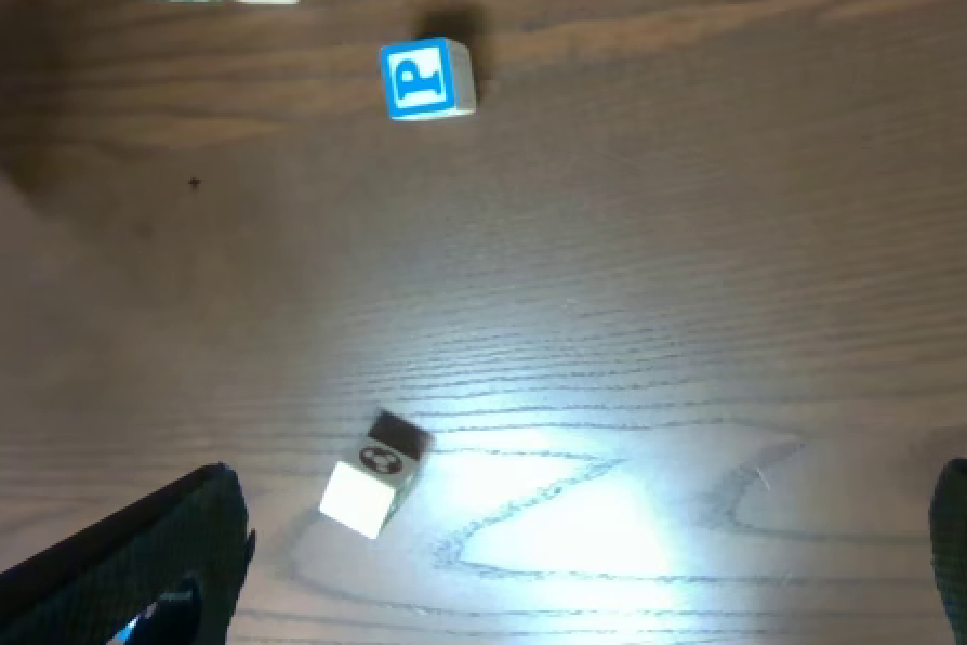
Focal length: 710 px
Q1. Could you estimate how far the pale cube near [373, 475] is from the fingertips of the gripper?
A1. 258 mm

